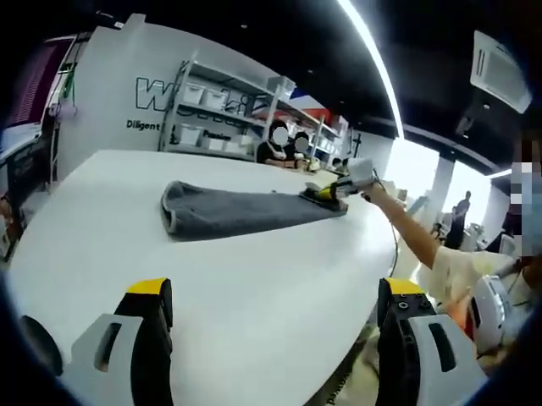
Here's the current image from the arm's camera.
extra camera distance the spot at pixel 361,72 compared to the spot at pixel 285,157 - 55 centimetres
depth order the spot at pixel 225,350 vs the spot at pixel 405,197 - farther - the spot at pixel 405,197
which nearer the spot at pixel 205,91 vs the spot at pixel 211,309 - the spot at pixel 211,309
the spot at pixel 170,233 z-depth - 23 centimetres
